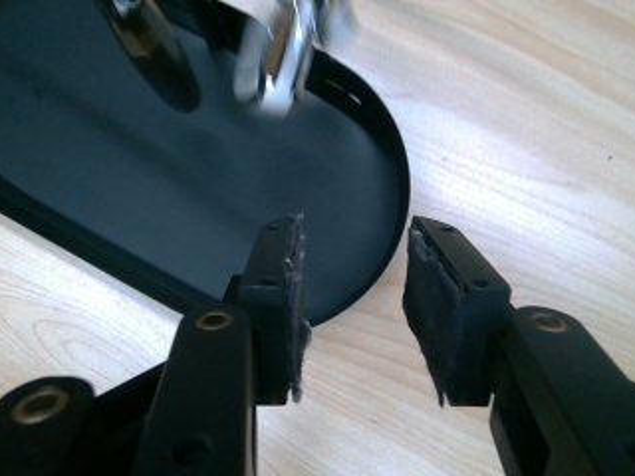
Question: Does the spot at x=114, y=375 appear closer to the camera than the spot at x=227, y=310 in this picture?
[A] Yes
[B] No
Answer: [B] No

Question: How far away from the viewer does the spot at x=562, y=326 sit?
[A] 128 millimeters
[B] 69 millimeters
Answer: [B] 69 millimeters

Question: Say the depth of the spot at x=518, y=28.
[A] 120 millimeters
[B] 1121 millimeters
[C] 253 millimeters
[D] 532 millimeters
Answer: [C] 253 millimeters

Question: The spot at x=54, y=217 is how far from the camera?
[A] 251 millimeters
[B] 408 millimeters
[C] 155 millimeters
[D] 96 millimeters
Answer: [A] 251 millimeters

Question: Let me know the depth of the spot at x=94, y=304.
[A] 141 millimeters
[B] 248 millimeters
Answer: [B] 248 millimeters

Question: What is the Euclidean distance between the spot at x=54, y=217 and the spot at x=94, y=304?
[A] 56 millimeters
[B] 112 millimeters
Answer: [A] 56 millimeters

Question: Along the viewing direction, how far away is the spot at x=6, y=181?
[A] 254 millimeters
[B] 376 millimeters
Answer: [A] 254 millimeters

